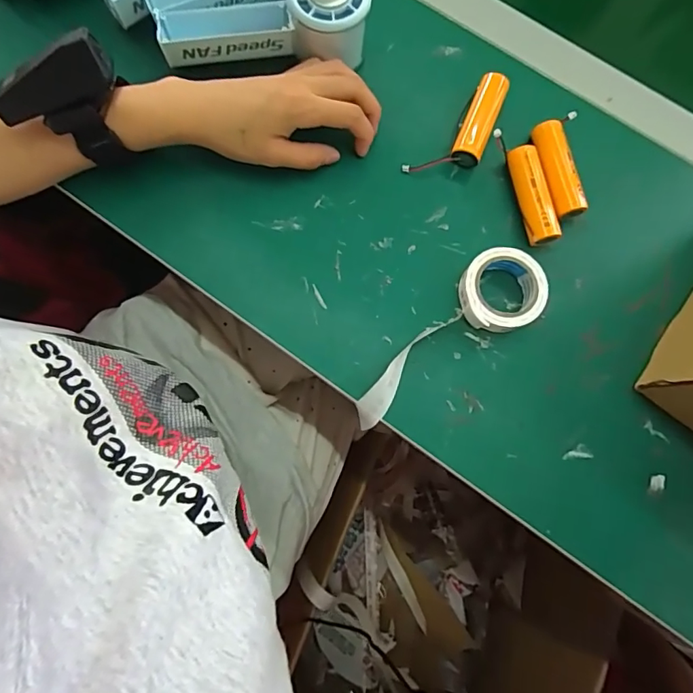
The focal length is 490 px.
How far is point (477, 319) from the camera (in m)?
0.33
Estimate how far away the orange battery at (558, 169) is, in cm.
36.3
